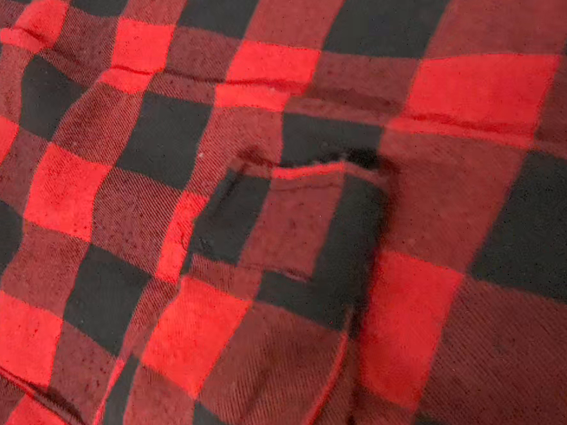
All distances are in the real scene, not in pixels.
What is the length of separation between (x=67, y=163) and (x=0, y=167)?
0.164 ft

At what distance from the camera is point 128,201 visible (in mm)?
193

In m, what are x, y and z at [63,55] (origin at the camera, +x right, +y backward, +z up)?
(-0.125, -0.237, 0.083)

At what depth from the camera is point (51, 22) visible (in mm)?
238

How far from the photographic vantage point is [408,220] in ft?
0.470

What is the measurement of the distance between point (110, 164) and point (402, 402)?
0.159m

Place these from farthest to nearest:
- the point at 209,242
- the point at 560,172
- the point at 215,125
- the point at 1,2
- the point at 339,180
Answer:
the point at 1,2, the point at 215,125, the point at 209,242, the point at 339,180, the point at 560,172

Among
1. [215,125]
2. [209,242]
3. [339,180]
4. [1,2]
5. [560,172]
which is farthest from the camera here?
[1,2]

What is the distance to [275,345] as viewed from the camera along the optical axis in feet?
0.444

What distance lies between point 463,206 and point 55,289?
0.589ft

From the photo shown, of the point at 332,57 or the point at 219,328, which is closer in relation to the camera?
the point at 219,328

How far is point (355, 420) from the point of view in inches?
5.19

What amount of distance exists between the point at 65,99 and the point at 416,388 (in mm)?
204

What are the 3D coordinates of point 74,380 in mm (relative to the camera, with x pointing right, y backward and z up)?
(-102, -191, -77)

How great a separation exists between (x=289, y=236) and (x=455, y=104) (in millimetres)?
66

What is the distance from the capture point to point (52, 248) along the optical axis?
7.98 inches

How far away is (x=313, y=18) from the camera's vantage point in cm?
18.9

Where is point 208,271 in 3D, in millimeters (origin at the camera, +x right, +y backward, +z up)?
(-30, -164, -22)

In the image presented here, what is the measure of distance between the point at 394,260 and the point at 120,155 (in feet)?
0.447

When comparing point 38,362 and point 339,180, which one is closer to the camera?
point 339,180

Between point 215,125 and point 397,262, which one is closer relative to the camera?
point 397,262

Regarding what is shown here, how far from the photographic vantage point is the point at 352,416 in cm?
13.2

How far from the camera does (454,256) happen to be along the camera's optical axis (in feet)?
0.431
